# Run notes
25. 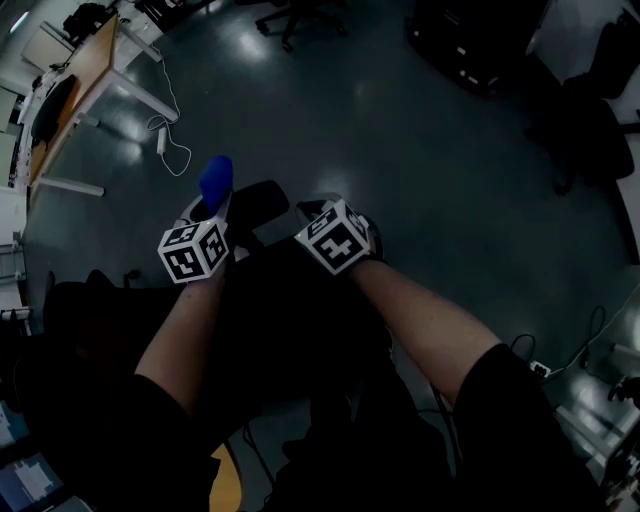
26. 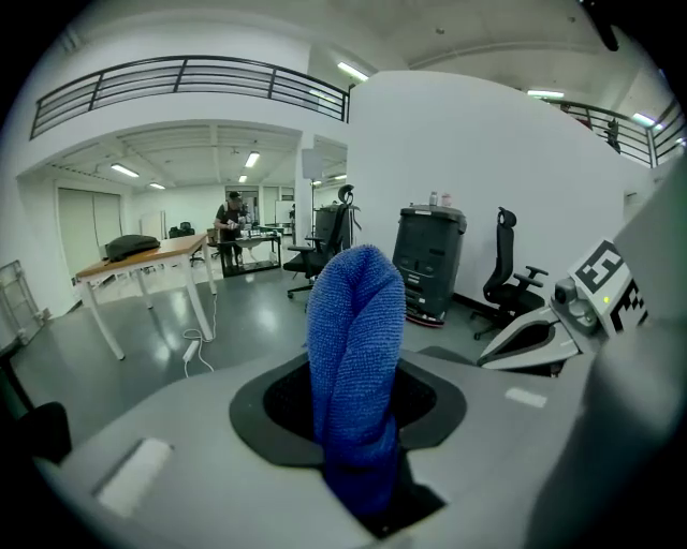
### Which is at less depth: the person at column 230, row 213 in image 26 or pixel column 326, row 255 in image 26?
Pixel column 326, row 255 in image 26.

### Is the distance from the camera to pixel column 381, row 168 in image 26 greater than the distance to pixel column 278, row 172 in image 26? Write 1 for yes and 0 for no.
0

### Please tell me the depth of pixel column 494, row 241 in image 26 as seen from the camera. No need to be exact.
1.4 metres.

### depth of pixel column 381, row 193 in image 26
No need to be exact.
2.4 metres.

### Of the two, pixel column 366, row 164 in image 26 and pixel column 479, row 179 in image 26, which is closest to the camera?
Pixel column 479, row 179 in image 26.

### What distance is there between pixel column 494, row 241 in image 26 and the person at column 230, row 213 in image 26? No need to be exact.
3.6 metres.

